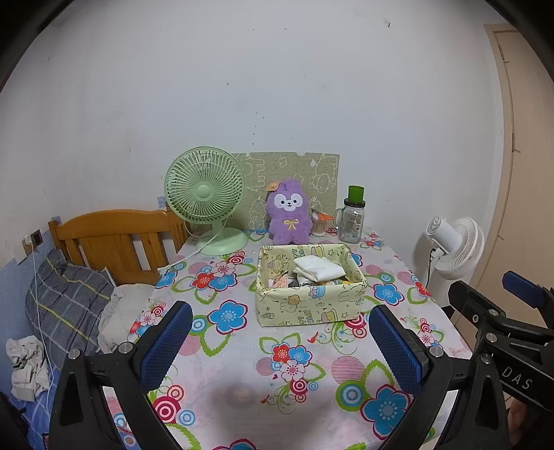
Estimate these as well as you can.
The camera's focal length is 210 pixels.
Please work out how wide the fabric box at pixel (308, 305) is.
Answer: about 19.5cm
Distance of the fabric box at pixel (308, 305) from the lens?
Answer: about 35.8cm
